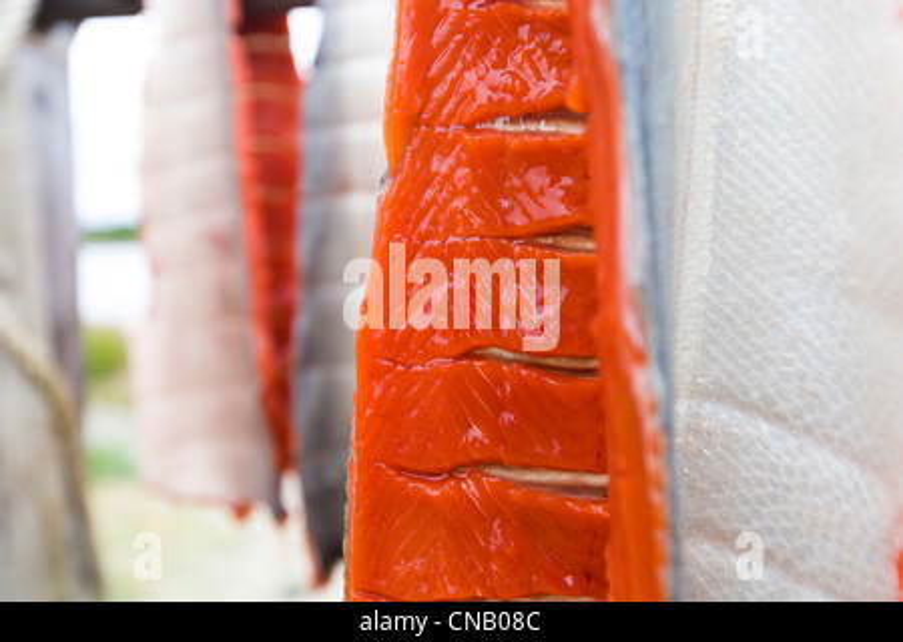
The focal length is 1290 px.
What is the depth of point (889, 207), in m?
0.605
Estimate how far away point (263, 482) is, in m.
1.000
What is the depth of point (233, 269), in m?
0.984
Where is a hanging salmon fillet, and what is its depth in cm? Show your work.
Location: (271, 203)
Edges: (263, 19), (279, 468)
Size in pixels = sqrt((279 - 263)^2 + (468 - 19)^2) = 449 px
Real size ≈ 38.0 cm
Depth = focal length * real size / size in pixels = 1290 * 38.0 / 449 = 109.2 cm
